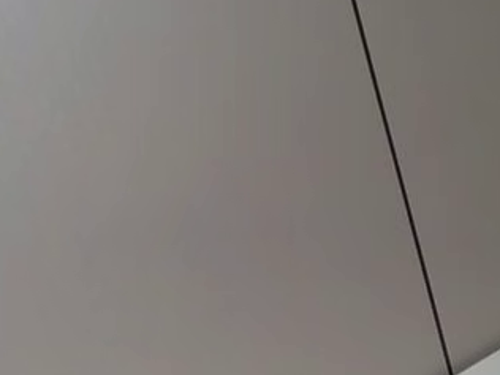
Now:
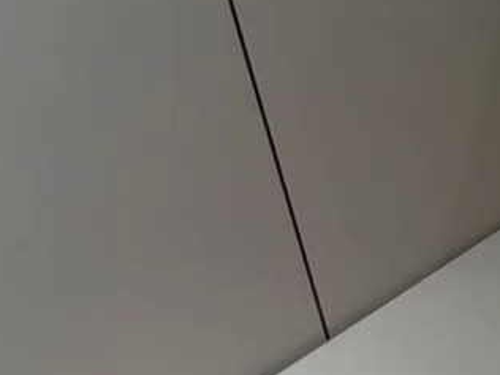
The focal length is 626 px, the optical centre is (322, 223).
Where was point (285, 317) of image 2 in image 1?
[412, 350]
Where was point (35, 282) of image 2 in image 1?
[195, 313]
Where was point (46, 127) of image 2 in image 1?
[209, 179]
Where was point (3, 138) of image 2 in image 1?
[175, 189]
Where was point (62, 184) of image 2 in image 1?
[220, 228]
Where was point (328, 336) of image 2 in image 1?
[451, 373]
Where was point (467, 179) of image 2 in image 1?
out of view
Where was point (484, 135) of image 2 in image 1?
out of view
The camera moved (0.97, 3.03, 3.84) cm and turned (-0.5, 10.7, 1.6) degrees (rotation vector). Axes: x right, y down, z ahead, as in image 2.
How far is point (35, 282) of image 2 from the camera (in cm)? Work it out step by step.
In image 1: (195, 313)
Lens distortion: small
With the camera's turn undone = (195, 313) rotated by (0.5, -10.7, -1.6) degrees = (70, 318)
Shift in y = 318 − 282 = 36 px
Pixels from centre = 318 − 223 = 95 px
Depth = (focal length × move down − pixels from centre × move ahead) ÷ shift = (626 × 3.03 − 95 × 3.84) ÷ 36 = (1896.78 − 364.8) ÷ 36 = 1531.98 ÷ 36 = 42.6 cm
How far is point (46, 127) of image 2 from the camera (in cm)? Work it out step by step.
In image 1: (209, 179)
Lens distortion: small
With the camera's turn undone = (209, 179) rotated by (0.5, -10.7, -1.6) degrees = (81, 176)
Shift in y = 176 − 127 = 49 px
Pixels from centre = 176 − 223 = -47 px
Depth = (focal length × move down − pixels from centre × move ahead) ÷ shift = (626 × 3.03 − (-47) × 3.84) ÷ 49 = (1896.78 − (-180.48)) ÷ 49 = 2077.26 ÷ 49 = 42.4 cm
